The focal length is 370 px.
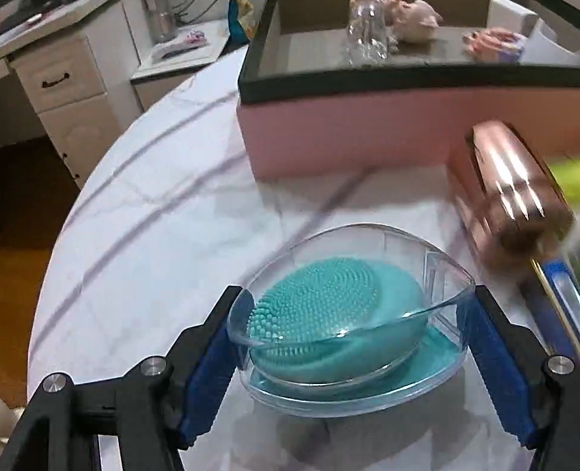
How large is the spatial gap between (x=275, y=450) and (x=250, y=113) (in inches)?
5.53

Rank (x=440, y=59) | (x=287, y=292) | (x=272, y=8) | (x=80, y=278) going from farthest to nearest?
(x=272, y=8) > (x=440, y=59) > (x=80, y=278) > (x=287, y=292)

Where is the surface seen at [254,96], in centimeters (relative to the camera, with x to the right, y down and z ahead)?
(-1.7, -6.3, 16.0)

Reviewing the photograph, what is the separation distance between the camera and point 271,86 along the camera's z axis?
0.157m

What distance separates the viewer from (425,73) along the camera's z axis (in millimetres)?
147

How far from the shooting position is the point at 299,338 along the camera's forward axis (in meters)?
0.090

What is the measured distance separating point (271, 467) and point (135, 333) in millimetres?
78

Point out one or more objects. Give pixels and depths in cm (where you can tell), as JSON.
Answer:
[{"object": "desk", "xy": [32, 64]}, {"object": "teal silicone brush", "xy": [344, 328], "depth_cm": 8.8}, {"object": "rose-gold cup", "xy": [513, 190], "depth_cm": 12.1}]

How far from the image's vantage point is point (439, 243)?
153 millimetres

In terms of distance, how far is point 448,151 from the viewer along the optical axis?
0.178 metres

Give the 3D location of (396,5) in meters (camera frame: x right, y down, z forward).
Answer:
(0.081, -0.186, 0.249)

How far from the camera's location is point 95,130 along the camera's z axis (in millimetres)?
982

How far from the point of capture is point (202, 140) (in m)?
0.225

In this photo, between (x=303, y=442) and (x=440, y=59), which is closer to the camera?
(x=303, y=442)

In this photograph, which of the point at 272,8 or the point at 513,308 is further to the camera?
the point at 272,8

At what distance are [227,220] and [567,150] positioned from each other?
20.0 cm

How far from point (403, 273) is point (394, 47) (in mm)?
239

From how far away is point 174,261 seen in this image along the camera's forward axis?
16.7 cm
